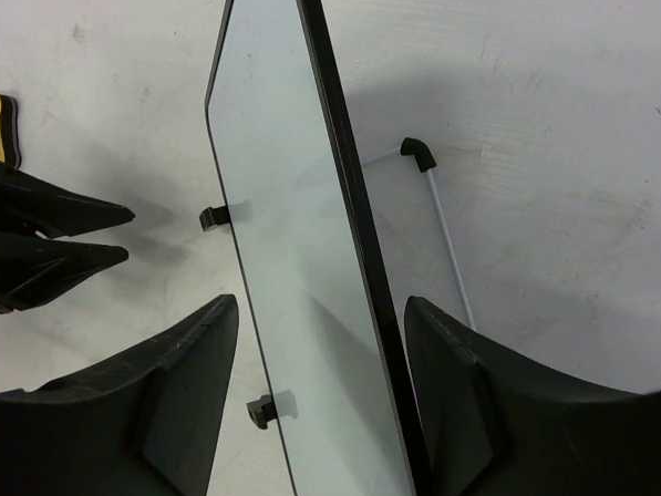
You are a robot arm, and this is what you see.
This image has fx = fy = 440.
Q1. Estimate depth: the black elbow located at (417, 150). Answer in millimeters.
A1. 280mm

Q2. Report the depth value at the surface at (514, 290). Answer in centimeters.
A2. 27.0cm

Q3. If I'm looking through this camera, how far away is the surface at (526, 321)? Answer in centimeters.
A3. 26.9cm

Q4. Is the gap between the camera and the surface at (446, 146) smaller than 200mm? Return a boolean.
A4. false

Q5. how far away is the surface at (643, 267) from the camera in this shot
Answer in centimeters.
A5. 24.3cm

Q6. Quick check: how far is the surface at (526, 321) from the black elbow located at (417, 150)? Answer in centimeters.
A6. 12.6cm

